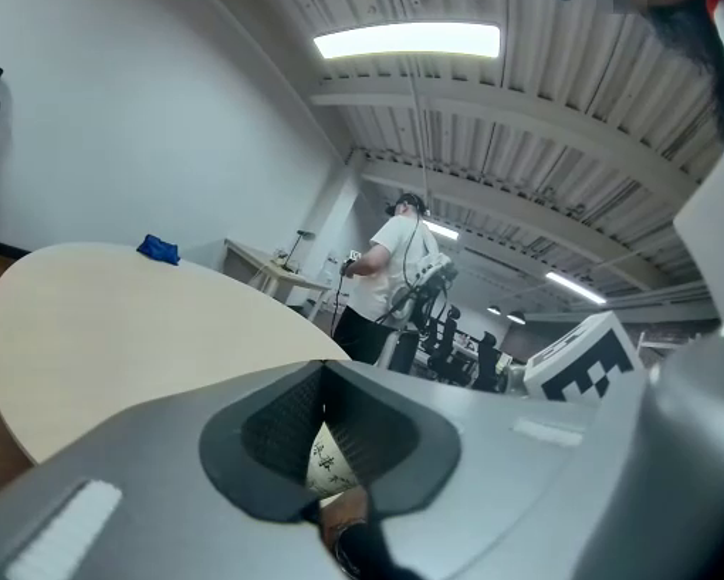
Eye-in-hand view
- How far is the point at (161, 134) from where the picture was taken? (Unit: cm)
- Somewhere near 86.3 cm.
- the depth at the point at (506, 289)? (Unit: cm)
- It's 428.0 cm away.
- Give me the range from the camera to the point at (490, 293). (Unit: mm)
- About 4419 mm from the camera.
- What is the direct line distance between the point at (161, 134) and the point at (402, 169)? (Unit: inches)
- I get 110.3 in.
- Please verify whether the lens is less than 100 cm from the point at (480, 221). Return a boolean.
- False
